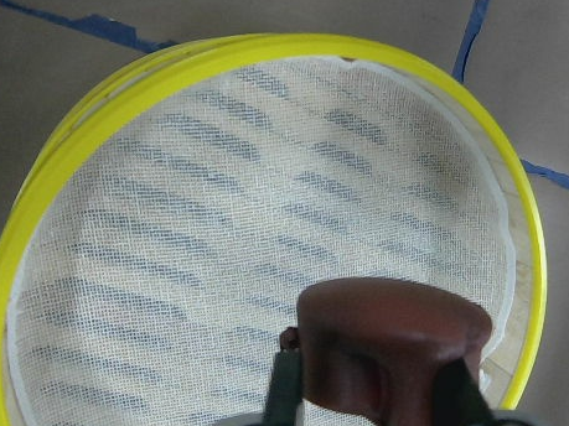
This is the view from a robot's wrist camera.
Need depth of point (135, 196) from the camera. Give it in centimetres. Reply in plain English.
The camera sees point (135, 196) at a depth of 23.2 centimetres.
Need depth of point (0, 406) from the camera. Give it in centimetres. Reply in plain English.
The camera sees point (0, 406) at a depth of 19.1 centimetres.
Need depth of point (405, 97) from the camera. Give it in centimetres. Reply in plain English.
The camera sees point (405, 97) at a depth of 23.5 centimetres.
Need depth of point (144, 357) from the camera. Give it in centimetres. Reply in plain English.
The camera sees point (144, 357) at a depth of 25.0 centimetres.
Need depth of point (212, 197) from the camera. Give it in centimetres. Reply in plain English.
The camera sees point (212, 197) at a depth of 24.3 centimetres.
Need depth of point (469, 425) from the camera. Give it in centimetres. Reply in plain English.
The camera sees point (469, 425) at a depth of 12.1 centimetres.
